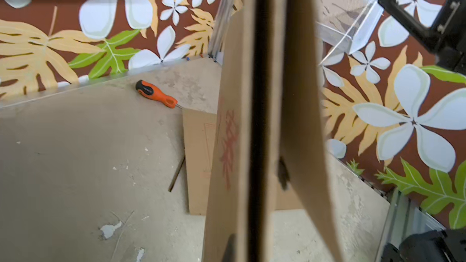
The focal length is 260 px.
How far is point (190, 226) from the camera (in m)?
0.450
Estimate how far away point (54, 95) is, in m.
0.561
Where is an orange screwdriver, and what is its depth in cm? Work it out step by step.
Position in the image: (147, 90)
Opposite edges: (136, 84), (177, 105)
Span in pixels = √((177 - 136)² + (105 - 84)²) = 46 px
Physical span ≈ 11.1 cm
Distance = focal length × physical span / span in pixels = 260 × 11.1 / 46 = 62.7 cm
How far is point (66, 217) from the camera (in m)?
0.393
